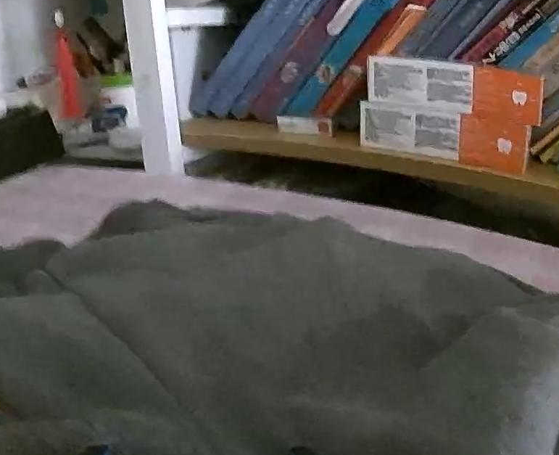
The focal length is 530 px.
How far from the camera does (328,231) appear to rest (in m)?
0.235

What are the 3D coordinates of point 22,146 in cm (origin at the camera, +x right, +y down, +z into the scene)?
(-32.5, -11.5, 64.3)

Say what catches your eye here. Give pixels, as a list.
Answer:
- grey fleece garment (251, 322)

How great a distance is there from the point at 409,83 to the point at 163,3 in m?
0.252

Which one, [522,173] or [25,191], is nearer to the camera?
[522,173]

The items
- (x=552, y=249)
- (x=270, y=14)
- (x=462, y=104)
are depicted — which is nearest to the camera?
(x=552, y=249)

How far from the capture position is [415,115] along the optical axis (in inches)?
17.17

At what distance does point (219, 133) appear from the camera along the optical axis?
546 mm

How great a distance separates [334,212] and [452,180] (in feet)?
0.342

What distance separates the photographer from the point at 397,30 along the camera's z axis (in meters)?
0.467

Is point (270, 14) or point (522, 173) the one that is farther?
point (270, 14)

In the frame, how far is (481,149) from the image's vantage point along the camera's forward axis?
41.8cm

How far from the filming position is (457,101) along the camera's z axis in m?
0.416

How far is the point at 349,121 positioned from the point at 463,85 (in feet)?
0.453

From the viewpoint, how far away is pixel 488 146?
41.5 cm

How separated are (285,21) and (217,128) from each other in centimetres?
13.5

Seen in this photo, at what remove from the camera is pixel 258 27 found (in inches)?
21.67

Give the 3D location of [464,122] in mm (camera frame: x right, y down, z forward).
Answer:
(150, -89, 419)
